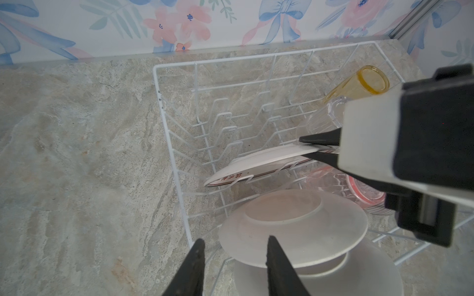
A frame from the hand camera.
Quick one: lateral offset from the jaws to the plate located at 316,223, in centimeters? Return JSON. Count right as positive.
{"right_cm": 8.5}

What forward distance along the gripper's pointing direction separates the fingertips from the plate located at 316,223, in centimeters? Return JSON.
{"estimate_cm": 5.6}

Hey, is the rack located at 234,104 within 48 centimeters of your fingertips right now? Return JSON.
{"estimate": true}

